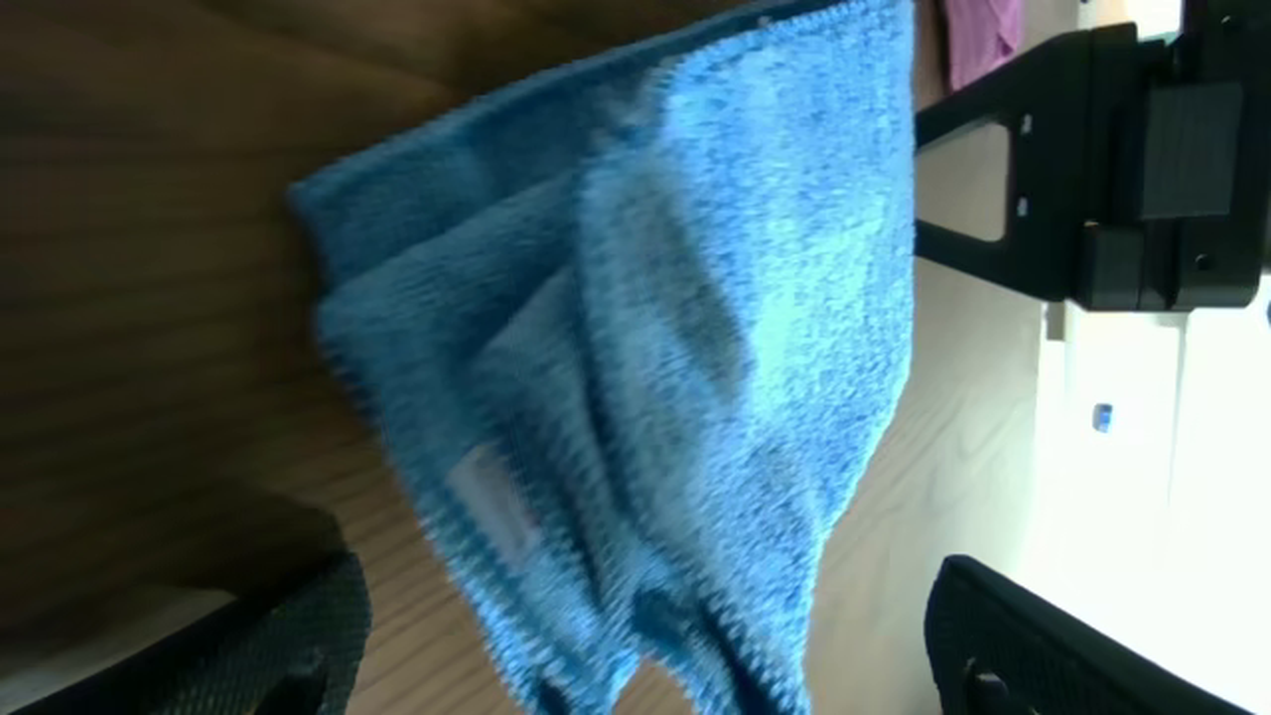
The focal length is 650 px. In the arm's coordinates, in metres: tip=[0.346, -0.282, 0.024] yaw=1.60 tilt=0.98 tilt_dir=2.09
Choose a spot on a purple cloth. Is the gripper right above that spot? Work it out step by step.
Purple cloth: pixel (974, 50)
Spot straight below the gripper: (592, 572)
Error right in the image ≈ 0.374 m
Error up in the image ≈ 0.209 m
Image right, in the arm's axes = (cos(yaw), sin(yaw)) = (cos(1.60), sin(1.60)) = (-0.029, 1.000)
Image up, in the arm's axes = (-sin(yaw), cos(yaw)) = (-1.000, -0.029)
Move = error right · image right + error up · image up = 0.374 · (-0.029, 1.000) + 0.209 · (-1.000, -0.029) = (-0.220, 0.368) m
Target = tip + move = (0.346, -0.282) + (-0.220, 0.368) = (0.126, 0.086) m
Length of the move = √((-0.220)² + 0.368²) = 0.429 m
Lined up (within 0.02 m)? 0.429 ≥ 0.02, so no
